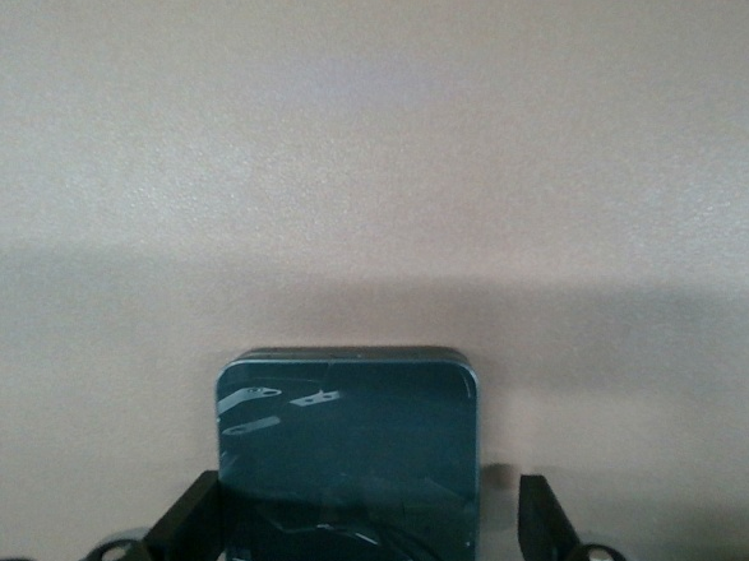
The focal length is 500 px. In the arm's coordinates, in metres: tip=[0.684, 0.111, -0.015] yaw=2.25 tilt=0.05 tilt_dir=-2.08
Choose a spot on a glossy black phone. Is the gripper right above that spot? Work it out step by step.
Glossy black phone: at (348, 434)
Spot straight below the gripper: (379, 486)
Offset right in the image ≈ -0.006 m
Offset up in the image ≈ 0.026 m
Image right, in the arm's axes = (cos(yaw), sin(yaw)) = (cos(2.25), sin(2.25)) = (-0.628, 0.778)
Image up, in the arm's axes = (-sin(yaw), cos(yaw)) = (-0.778, -0.628)
Move = offset right * image right + offset up * image up = -0.006 * (-0.628, 0.778) + 0.026 * (-0.778, -0.628) = (-0.016, -0.021) m
New position = tip + move = (0.684, 0.111) + (-0.016, -0.021) = (0.668, 0.090) m
Length of the move = sqrt((-0.016)^2 + (-0.021)^2) = 0.026 m
Lined up (within 0.02 m)? 0.026 >= 0.02, so no
